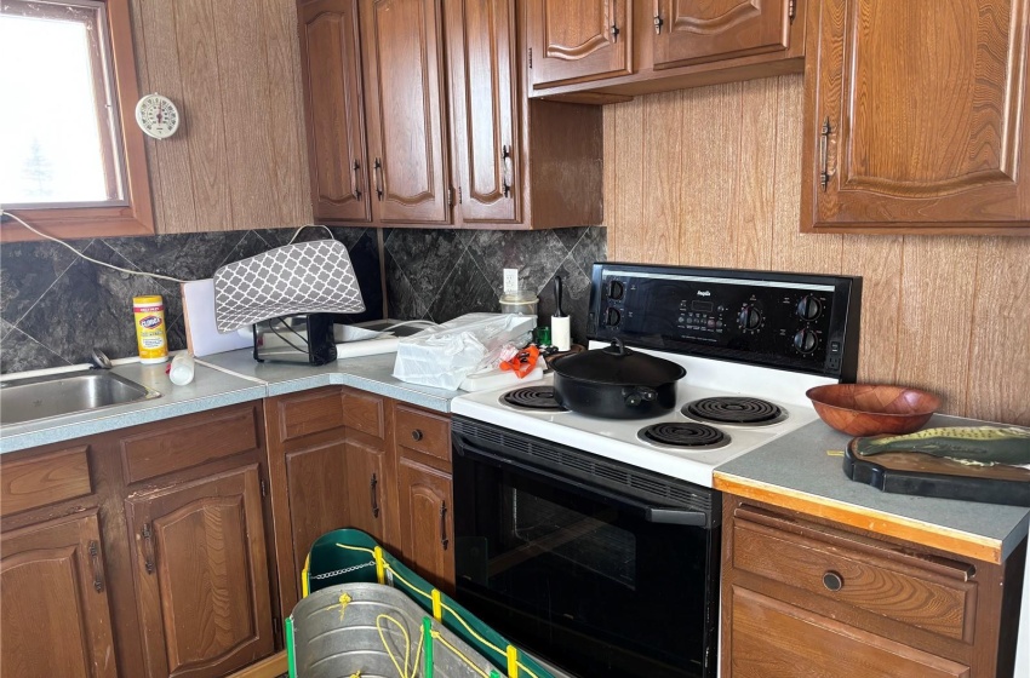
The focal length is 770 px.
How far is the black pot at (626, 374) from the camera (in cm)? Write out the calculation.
Edges: (553, 373), (686, 373)
Actual size ≈ 30.5 cm
Size in the image = 686 - 553 = 133 px
Distance = focal length × actual size / size in the image = 770 × 30.5 / 133 = 176.6 cm
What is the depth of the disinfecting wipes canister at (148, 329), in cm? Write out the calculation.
Edges: (147, 294), (153, 363)
Actual size ≈ 22.9 cm
Size in the image = √((153 - 147)² + (363 - 294)²) = 69 px
Distance = focal length × actual size / size in the image = 770 × 22.9 / 69 = 255.6 cm
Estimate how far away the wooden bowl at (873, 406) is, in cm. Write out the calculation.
Edges: (812, 405), (941, 405)
Actual size ≈ 27.4 cm
Size in the image = 941 - 812 = 129 px
Distance = focal length × actual size / size in the image = 770 × 27.4 / 129 = 163.6 cm
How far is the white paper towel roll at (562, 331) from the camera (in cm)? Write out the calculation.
Edges: (560, 316), (561, 351)
Actual size ≈ 10.8 cm
Size in the image = √((561 - 560)² + (351 - 316)²) = 35 px
Distance = focal length × actual size / size in the image = 770 × 10.8 / 35 = 237.6 cm
